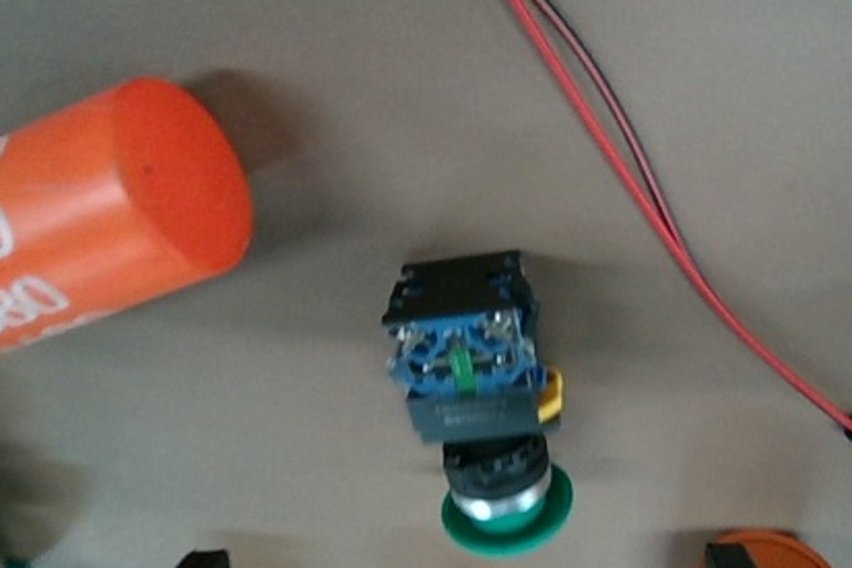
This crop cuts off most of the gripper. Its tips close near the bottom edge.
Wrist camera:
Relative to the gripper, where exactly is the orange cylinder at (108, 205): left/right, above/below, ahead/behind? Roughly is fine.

Head 7 cm left, 7 cm up and 0 cm forward.

